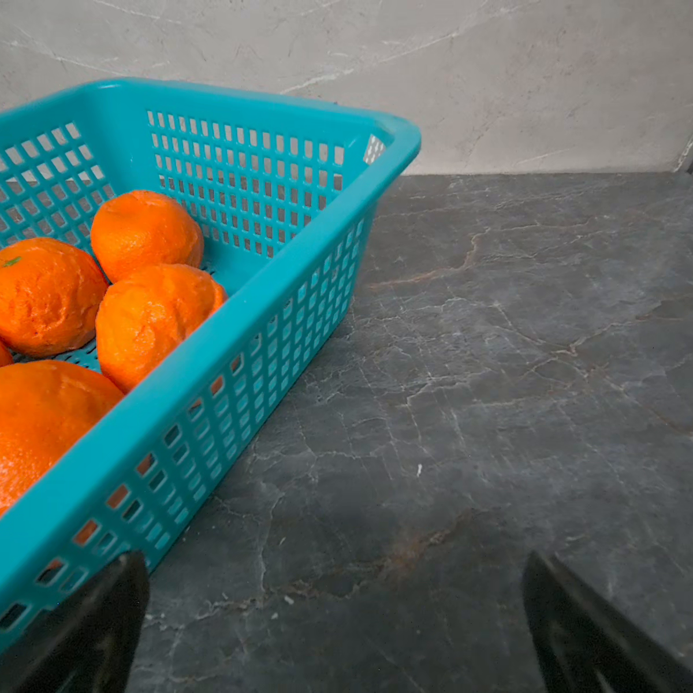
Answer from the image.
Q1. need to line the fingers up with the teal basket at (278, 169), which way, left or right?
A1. Looks like left.

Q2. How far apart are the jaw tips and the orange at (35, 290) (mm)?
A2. The fingertips are 214 millimeters from the orange at (35, 290).

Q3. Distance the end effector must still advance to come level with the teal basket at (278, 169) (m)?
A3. Looks like 0.211 meters.

